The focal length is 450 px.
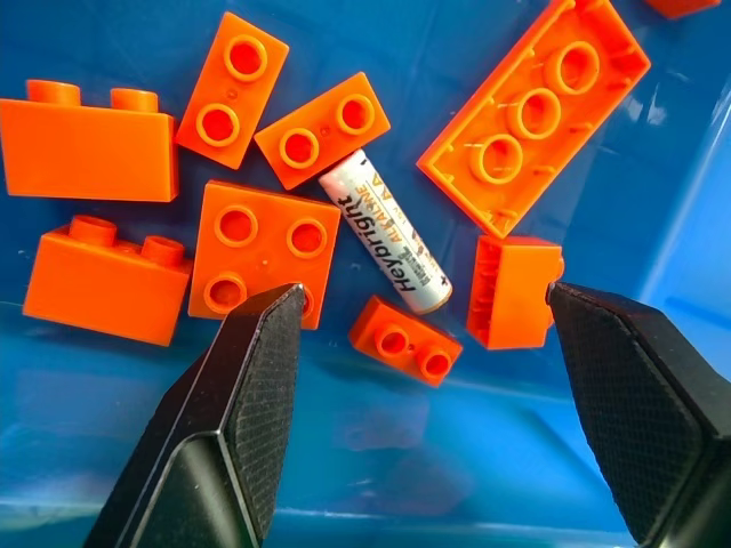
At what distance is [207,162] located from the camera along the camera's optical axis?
0.372ft

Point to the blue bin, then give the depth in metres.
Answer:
(685, 206), 0.145 metres

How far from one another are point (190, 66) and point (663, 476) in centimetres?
12.3

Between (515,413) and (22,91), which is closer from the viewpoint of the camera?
(22,91)

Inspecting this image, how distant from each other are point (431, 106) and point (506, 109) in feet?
0.066

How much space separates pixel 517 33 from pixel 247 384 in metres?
0.116

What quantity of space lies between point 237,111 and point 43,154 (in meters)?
0.041

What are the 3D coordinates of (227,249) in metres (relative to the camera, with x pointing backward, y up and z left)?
(-0.108, 0.006, 0.032)

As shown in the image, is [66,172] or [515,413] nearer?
[66,172]

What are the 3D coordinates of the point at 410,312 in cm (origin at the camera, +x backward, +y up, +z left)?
(-13.7, -1.2, -1.5)

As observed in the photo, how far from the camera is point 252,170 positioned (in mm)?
117

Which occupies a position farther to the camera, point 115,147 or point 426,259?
point 426,259

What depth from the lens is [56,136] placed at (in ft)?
0.303

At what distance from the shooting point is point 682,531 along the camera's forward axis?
0.061 m

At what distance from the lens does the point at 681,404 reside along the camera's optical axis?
0.198 ft

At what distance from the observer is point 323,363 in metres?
0.136

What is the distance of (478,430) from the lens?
4.94 inches

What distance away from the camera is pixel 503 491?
0.098 metres
